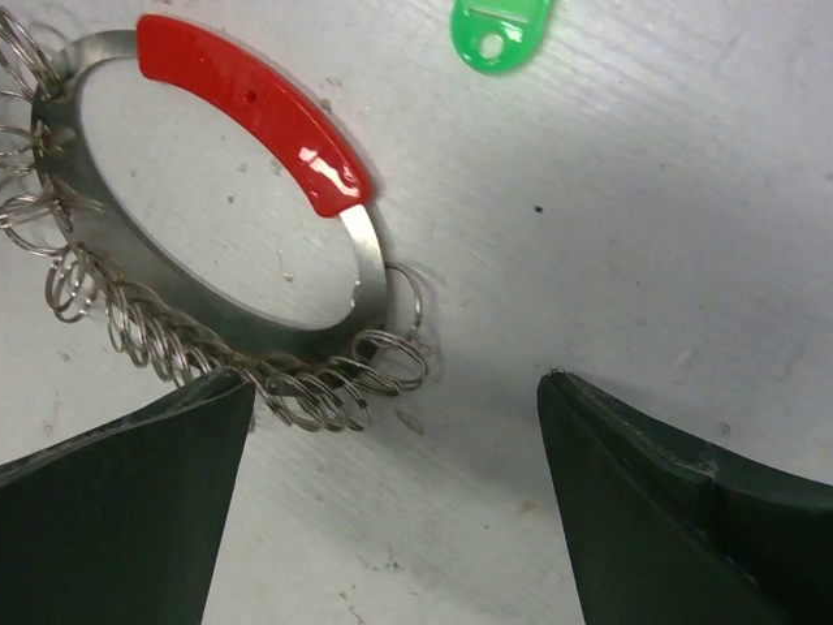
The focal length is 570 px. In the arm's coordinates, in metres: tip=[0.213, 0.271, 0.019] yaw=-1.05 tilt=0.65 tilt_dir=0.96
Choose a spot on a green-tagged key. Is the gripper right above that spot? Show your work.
Green-tagged key: at (497, 29)
Spot straight below the gripper: (409, 360)
Gap right in the image ~ 0.022 m
Gap up in the image ~ 0.085 m
Image right, in the arm's axes = (cos(yaw), sin(yaw)) = (cos(-1.05), sin(-1.05)) = (0.498, -0.867)
Image up, in the arm's axes = (-sin(yaw), cos(yaw)) = (0.867, 0.498)
Move = gap right * image right + gap up * image up = 0.022 * (0.498, -0.867) + 0.085 * (0.867, 0.498) = (0.085, 0.023) m
Goal = tip + move = (0.213, 0.271) + (0.085, 0.023) = (0.298, 0.294) m
Length of the move = sqrt(0.085**2 + 0.023**2) = 0.088 m
Lined up (within 0.02 m)? 0.088 >= 0.02, so no
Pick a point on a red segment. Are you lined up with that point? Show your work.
Red segment: at (190, 59)
Spot straight below the gripper: (409, 360)
Gap right in the image ~ -0.062 m
Gap up in the image ~ 0.083 m
Image right, in the arm's axes = (cos(yaw), sin(yaw)) = (cos(-1.05), sin(-1.05)) = (0.498, -0.867)
Image up, in the arm's axes = (-sin(yaw), cos(yaw)) = (0.867, 0.498)
Move = gap right * image right + gap up * image up = -0.062 * (0.498, -0.867) + 0.083 * (0.867, 0.498) = (0.041, 0.095) m
Goal = tip + move = (0.213, 0.271) + (0.041, 0.095) = (0.254, 0.366) m
Length of the move = sqrt(0.041**2 + 0.095**2) = 0.103 m
Lined up (within 0.02 m)? 0.103 >= 0.02, so no
